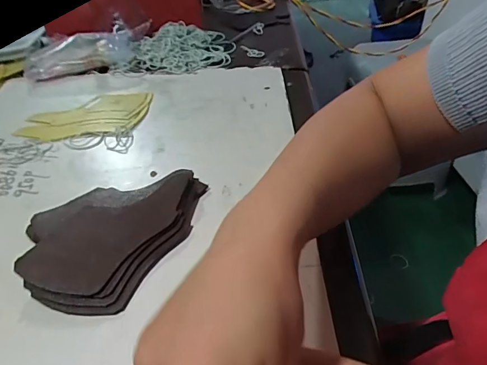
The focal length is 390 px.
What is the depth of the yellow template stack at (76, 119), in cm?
49.2
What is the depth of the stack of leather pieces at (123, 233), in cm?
33.9
